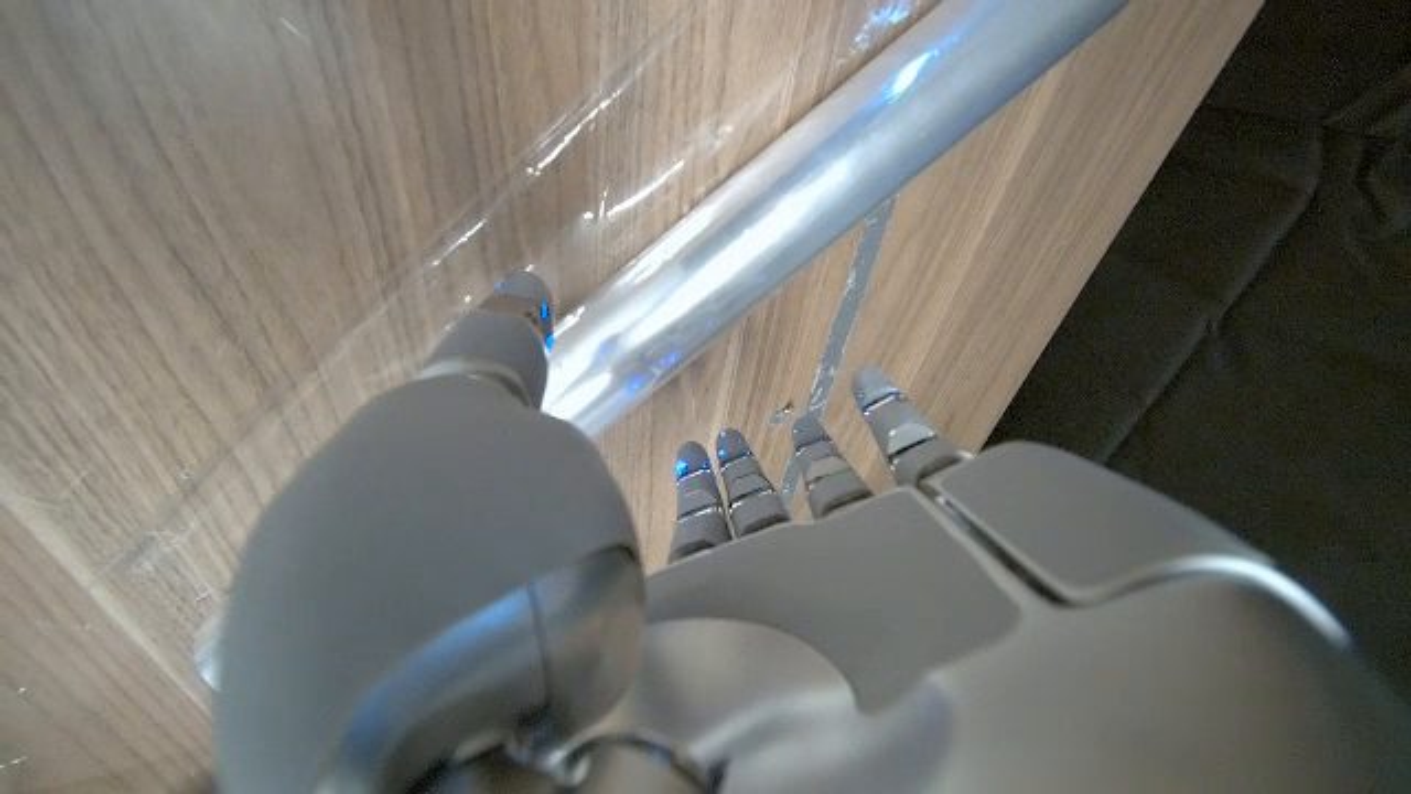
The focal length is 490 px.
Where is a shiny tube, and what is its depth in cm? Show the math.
Location: (982, 45)
Endpoints: (779, 137), (850, 224)
Apparent size = √((850 - 779)² + (224 - 137)²) = 112 px
Physical size ≈ 4.3 cm
Depth = focal length × physical size / apparent size = 490 × 4.3 / 112 = 18.8 cm
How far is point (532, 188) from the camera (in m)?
0.182
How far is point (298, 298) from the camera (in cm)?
17.0
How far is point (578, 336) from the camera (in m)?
0.200
